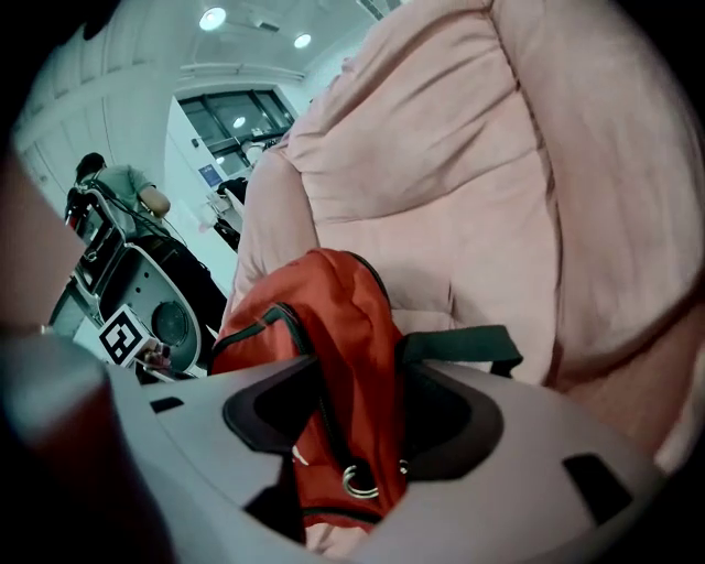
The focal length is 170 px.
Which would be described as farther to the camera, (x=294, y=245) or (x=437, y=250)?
(x=294, y=245)

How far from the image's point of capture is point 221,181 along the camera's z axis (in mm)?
2376

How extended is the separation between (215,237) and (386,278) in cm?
278.5

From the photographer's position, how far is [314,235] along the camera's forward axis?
30.9 centimetres

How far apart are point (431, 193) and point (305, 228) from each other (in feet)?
0.76

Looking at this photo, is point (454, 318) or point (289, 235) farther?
point (289, 235)

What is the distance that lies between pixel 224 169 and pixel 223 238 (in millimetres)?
2082

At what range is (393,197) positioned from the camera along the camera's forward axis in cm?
18.2

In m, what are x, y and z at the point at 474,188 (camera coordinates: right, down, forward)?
(0.113, -0.085, 0.126)

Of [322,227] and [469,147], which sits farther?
[322,227]

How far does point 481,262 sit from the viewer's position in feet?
0.45

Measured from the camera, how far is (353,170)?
0.605ft

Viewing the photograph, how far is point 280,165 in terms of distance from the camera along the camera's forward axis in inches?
11.37

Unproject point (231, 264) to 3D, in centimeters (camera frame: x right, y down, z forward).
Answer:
(-177.6, -20.4, 209.1)

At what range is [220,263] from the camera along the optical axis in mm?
1967

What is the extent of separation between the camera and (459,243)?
0.499ft

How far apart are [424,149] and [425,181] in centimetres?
3.2

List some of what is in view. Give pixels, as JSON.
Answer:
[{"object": "small metal ring", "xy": [362, 480]}, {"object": "dark strap", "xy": [463, 343]}]
